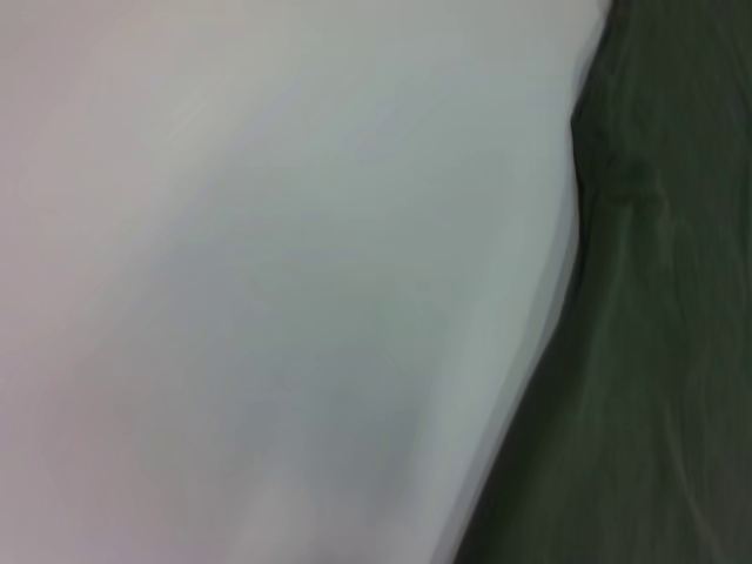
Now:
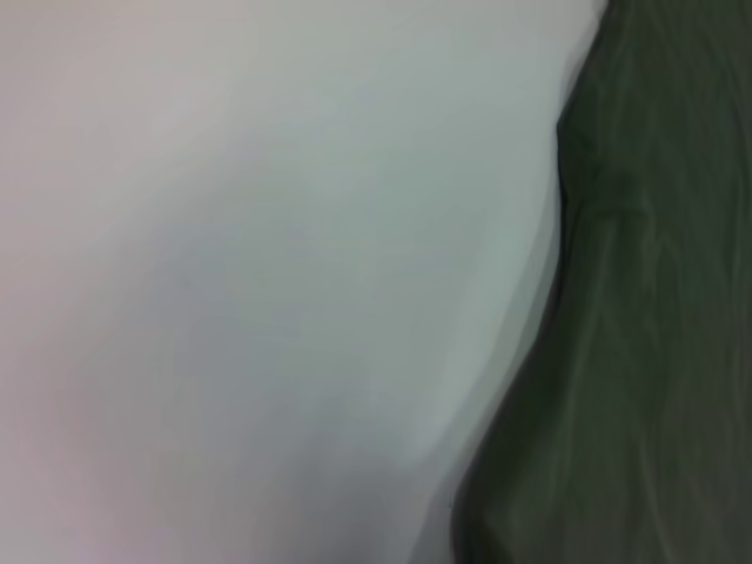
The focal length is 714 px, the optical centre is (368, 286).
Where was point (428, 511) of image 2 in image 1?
[470, 481]
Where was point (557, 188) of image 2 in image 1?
[574, 180]
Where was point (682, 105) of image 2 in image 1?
[691, 91]
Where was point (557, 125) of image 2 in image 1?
[571, 121]
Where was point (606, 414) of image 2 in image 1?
[631, 389]
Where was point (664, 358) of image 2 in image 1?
[685, 335]
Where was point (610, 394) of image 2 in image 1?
[634, 370]
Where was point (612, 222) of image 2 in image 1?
[628, 209]
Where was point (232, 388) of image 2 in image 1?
[294, 375]
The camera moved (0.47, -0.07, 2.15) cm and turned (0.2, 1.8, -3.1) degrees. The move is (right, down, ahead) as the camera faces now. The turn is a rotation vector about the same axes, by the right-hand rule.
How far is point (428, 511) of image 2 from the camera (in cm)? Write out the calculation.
In image 1: (470, 481)
Lens distortion: small
Without the rotation = (470, 481) rotated by (-0.2, -1.8, 3.1) degrees = (437, 488)
Parallax in y = 488 - 511 = -23 px
Pixels from centre = 488 - 286 = 202 px
Depth = (focal length · move down - pixels from centre · move ahead) / parallax = (714 · (-0.07) - 202 · 2.15) / (-23) = (-49.98 - 434.3) / (-23) = -484.28 / (-23) = 21.1 cm
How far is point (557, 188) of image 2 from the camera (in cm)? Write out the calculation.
In image 1: (574, 180)
Lens distortion: small
Without the rotation = (574, 180) rotated by (-0.2, -1.8, 3.1) degrees = (555, 194)
Parallax in y = 194 - 188 = 6 px, too small to triangulate
Estimated depth ≈ 29.3 cm
